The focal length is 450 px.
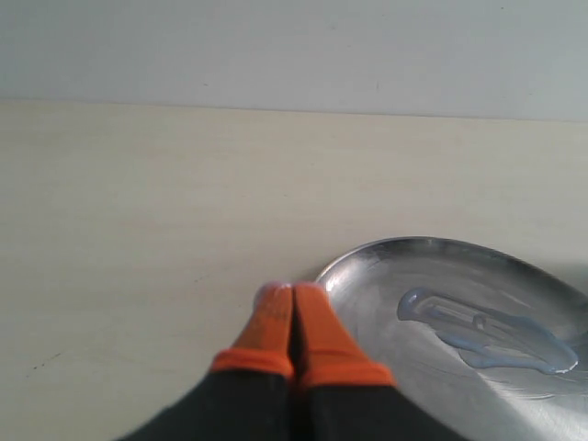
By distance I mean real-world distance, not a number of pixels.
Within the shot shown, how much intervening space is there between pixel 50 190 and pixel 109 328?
7.89 inches

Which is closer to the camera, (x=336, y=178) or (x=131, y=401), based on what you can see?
(x=131, y=401)

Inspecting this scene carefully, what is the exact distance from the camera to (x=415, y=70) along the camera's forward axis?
2.174ft

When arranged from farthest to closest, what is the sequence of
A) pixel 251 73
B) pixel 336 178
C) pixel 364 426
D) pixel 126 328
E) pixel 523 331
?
1. pixel 251 73
2. pixel 336 178
3. pixel 523 331
4. pixel 126 328
5. pixel 364 426

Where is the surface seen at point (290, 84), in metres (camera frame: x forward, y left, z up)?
(0.653, 0.002, 0.167)

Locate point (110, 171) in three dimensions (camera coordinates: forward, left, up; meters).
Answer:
(0.499, 0.199, 0.031)

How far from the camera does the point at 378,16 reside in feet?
2.006

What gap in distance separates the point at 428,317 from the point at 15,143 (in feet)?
1.599

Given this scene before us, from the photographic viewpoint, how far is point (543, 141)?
66.8 centimetres

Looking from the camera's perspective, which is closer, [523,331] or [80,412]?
[80,412]

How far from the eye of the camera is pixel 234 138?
59.2 cm

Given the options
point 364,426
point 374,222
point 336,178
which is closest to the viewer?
point 364,426

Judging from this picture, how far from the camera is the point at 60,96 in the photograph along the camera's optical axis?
0.629m

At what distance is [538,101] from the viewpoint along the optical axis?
2.347 ft

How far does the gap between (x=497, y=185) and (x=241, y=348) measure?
0.535 m

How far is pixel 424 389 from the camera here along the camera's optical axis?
30.9 cm

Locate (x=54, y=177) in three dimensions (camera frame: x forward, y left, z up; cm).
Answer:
(47.9, 24.9, 2.3)

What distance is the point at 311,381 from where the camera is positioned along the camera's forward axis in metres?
0.079

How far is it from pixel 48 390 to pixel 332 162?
0.381m

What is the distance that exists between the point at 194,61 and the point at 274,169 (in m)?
0.208

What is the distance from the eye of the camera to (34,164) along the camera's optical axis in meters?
0.496

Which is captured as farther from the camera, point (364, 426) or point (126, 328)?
point (126, 328)

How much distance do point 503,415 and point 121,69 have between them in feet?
1.902
